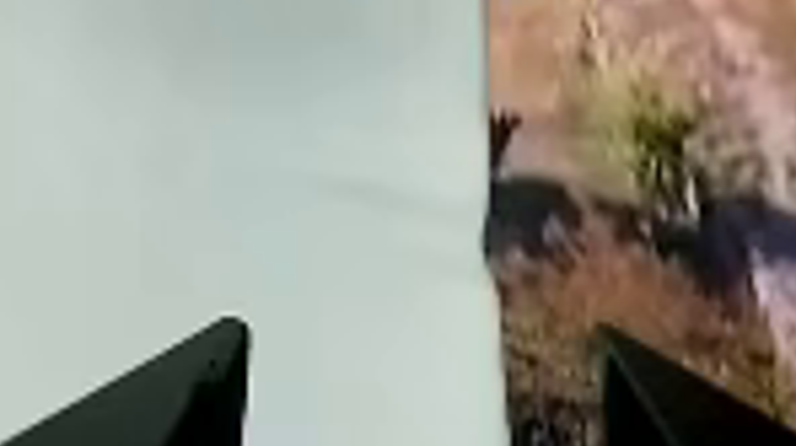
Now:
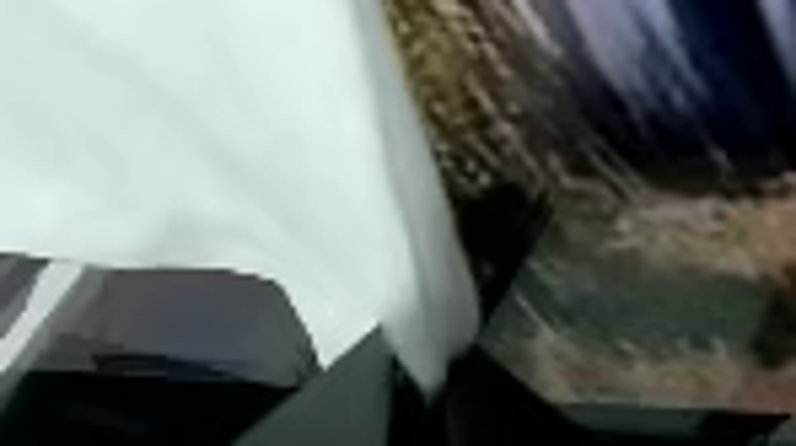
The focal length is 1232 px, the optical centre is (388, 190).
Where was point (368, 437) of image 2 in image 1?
on the gripper
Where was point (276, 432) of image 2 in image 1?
on the gripper
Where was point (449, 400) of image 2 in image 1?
on the gripper
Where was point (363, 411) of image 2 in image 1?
on the gripper
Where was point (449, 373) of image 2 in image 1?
on the gripper
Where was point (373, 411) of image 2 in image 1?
on the gripper
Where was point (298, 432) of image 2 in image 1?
on the gripper
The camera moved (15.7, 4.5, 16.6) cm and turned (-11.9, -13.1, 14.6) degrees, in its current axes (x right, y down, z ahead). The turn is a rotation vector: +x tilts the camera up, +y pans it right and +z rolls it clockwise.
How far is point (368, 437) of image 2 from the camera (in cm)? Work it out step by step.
Match in image 1: it moves with the camera, so can't triangulate
Depth: about 12.6 cm
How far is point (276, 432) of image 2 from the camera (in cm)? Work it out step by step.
Match in image 1: it moves with the camera, so can't triangulate
Depth: about 12.6 cm
